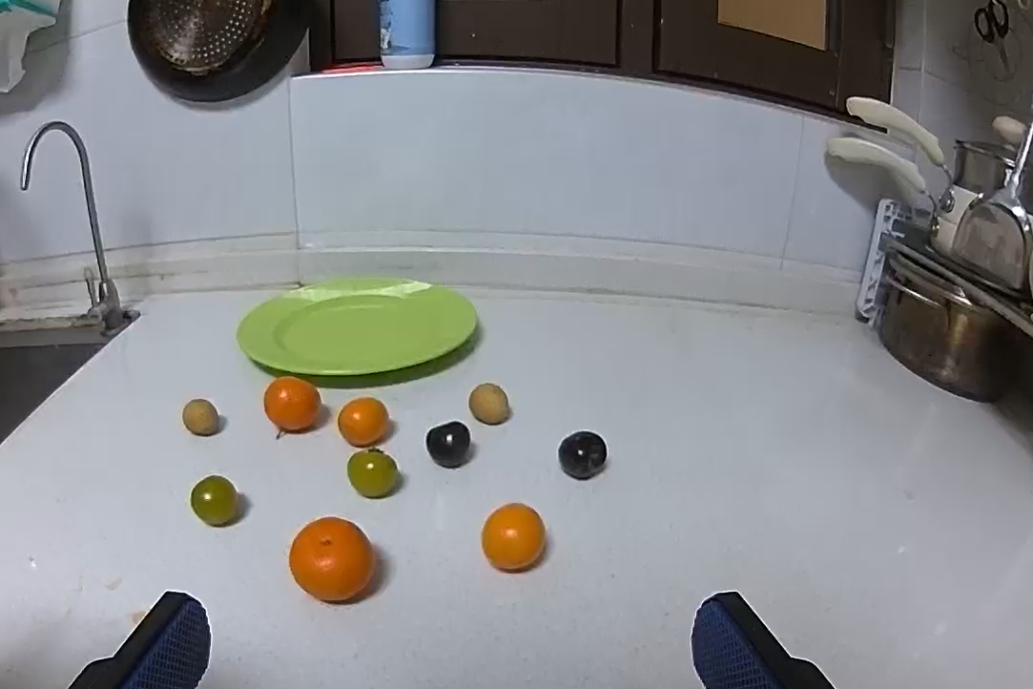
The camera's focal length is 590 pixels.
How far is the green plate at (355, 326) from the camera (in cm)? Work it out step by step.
Real size: about 21.7 cm
Opposite edges: (238, 326), (475, 326)
Apparent size = 475 - 238 = 237 px
Distance from the camera = focal length * real size / apparent size = 590 * 21.7 / 237 = 54.0 cm
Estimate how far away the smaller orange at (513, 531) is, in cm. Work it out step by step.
Real size: about 3.4 cm
Opposite edges: (513, 503), (513, 571)
Apparent size = 571 - 503 = 68 px
Distance from the camera = focal length * real size / apparent size = 590 * 3.4 / 68 = 29.5 cm
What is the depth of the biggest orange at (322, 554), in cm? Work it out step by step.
Real size: about 4.1 cm
Opposite edges: (293, 540), (371, 579)
Apparent size = sqrt((371 - 293)^2 + (579 - 540)^2) = 87 px
Distance from the camera = focal length * real size / apparent size = 590 * 4.1 / 87 = 27.8 cm
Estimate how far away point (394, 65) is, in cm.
54.2
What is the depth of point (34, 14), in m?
0.41
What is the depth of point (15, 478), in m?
0.34
